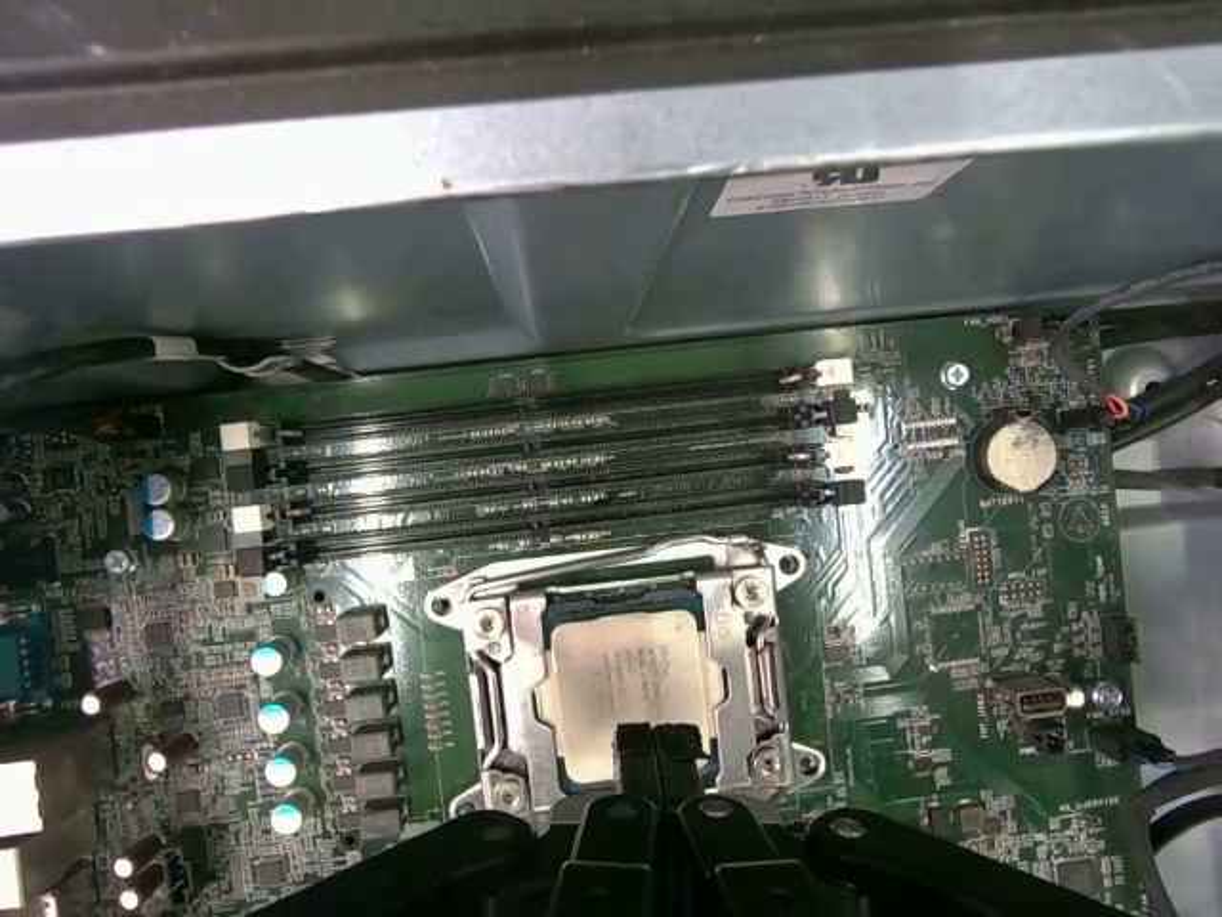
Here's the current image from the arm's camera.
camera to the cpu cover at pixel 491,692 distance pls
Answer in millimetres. 198 millimetres
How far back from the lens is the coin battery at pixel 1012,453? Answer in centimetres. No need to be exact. 20 centimetres
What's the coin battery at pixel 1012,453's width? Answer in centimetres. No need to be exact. 2 centimetres
